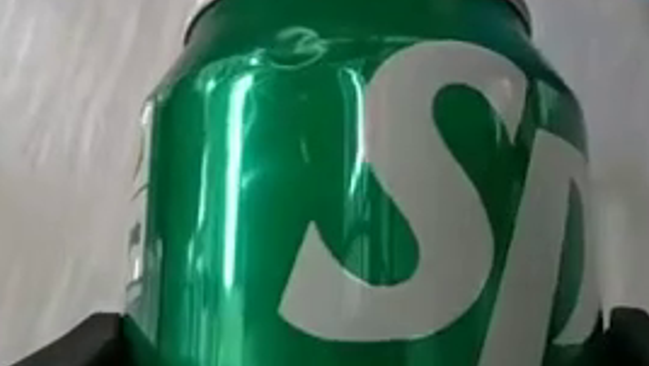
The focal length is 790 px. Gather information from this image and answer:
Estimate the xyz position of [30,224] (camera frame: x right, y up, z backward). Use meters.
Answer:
(-0.059, -0.008, -0.155)

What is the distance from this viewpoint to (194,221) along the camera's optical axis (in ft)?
0.29

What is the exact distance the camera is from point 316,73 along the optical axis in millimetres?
88

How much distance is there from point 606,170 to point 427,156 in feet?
0.24

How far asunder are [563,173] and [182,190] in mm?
45

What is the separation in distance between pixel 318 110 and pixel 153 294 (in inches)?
1.15

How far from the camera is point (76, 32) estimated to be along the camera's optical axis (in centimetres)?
16.6

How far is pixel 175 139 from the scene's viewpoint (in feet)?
0.31

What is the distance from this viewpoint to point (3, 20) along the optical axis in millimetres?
168

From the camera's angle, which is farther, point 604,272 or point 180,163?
point 604,272

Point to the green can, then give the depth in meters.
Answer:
[366, 333], 0.081 meters

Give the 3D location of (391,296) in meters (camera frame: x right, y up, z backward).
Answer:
(0.007, -0.012, -0.082)

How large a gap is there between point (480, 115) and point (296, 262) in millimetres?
26

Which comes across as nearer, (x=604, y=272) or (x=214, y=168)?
(x=214, y=168)

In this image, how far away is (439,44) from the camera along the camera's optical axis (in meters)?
0.09

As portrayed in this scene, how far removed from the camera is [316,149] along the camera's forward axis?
8.5 cm

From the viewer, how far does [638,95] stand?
14.9cm
